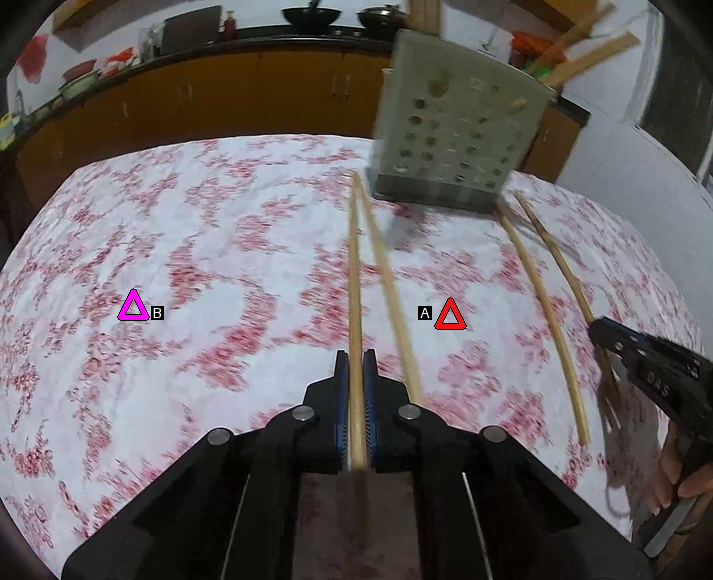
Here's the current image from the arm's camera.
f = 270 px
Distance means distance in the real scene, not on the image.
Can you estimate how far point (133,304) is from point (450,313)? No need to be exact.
20 cm

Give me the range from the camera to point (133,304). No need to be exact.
13 cm

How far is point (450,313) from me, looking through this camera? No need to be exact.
16 cm

